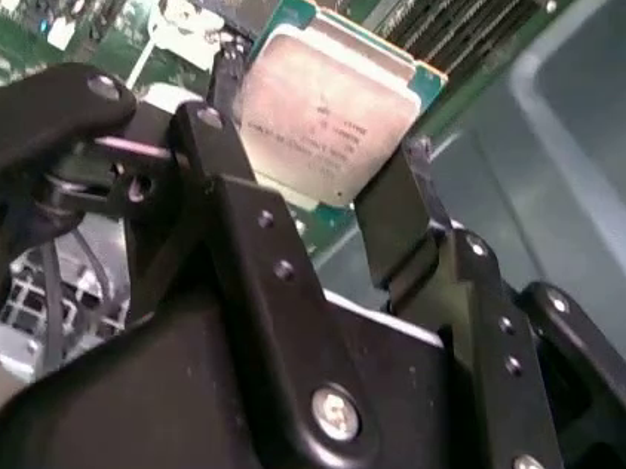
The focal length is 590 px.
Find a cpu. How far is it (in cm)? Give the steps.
Location: (325, 116)
Endpoints: (248, 69), (393, 151)
Size in pixels = sqrt((393 - 248)**2 + (151 - 69)**2) = 167 px
Real size ~ 4.3 cm
Distance from the camera = focal length * real size / size in pixels = 590 * 4.3 / 167 = 15.2 cm
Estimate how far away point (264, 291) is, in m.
0.074
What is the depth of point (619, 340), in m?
0.140
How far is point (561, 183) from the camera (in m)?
0.181
